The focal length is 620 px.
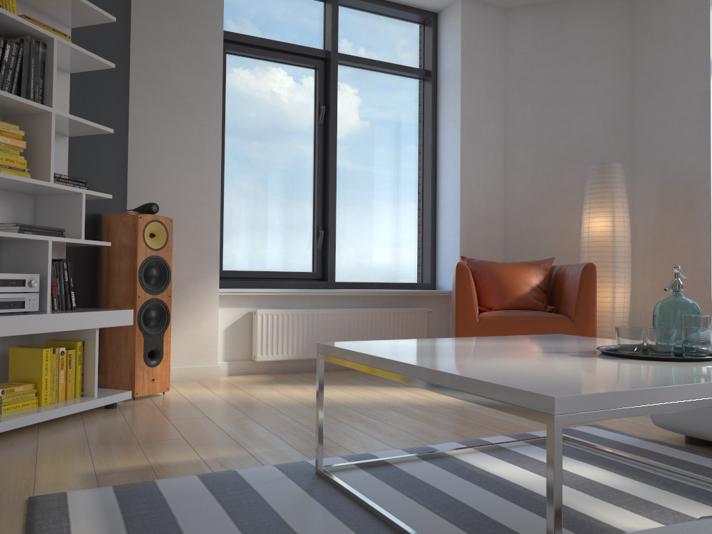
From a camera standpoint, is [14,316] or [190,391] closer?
[14,316]

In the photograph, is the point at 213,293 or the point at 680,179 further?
the point at 680,179

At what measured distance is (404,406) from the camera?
3.26 meters

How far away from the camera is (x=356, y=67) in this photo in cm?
512

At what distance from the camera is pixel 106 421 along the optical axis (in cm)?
284

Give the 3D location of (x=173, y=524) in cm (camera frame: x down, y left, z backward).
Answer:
(67, 47, -160)

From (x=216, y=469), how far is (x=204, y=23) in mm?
3086

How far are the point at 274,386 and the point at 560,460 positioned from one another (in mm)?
2914

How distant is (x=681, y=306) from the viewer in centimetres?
178

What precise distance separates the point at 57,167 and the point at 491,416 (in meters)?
2.61

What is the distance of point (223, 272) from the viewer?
4.54 m

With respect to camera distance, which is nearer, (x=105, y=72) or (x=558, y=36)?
(x=105, y=72)

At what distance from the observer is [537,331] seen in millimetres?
3852

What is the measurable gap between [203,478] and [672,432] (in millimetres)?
2033

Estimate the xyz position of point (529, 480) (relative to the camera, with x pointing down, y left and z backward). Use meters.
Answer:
(0.69, -0.56, -2.00)

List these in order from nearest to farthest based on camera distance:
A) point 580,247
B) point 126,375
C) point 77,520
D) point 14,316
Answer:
point 77,520 < point 14,316 < point 126,375 < point 580,247

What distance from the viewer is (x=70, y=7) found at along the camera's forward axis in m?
3.13

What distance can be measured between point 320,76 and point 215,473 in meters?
3.62

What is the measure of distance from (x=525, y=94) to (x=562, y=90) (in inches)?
11.5

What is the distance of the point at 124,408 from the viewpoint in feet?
10.3

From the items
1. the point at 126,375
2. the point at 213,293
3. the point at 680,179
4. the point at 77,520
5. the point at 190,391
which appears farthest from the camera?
the point at 680,179

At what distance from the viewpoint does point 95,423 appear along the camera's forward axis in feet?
9.14

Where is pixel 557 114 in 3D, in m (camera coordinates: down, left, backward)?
(-1.26, -1.66, -5.07)
